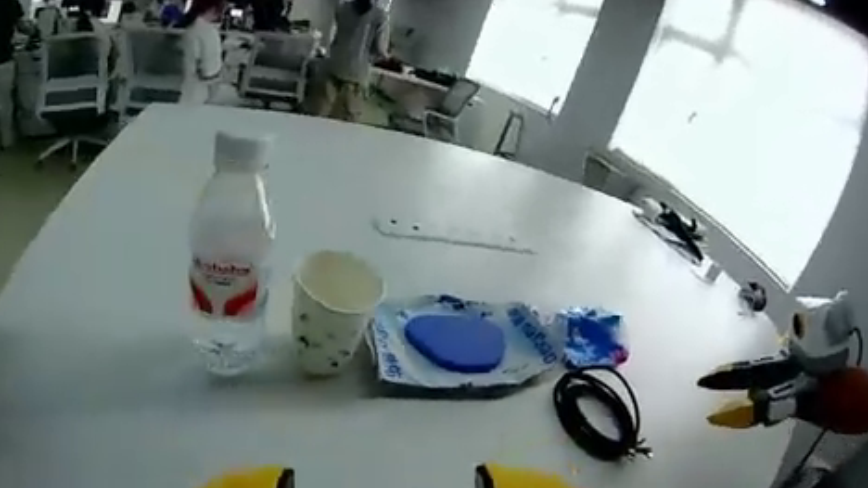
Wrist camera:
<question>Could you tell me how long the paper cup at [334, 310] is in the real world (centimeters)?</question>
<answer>It's 9.5 centimeters long.</answer>
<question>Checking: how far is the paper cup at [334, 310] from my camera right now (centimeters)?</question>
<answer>Close to 25.0 centimeters.</answer>
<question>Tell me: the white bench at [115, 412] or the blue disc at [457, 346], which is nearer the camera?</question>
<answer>It's the white bench.</answer>
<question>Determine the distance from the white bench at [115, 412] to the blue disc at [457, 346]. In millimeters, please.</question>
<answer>approx 296 millimeters</answer>
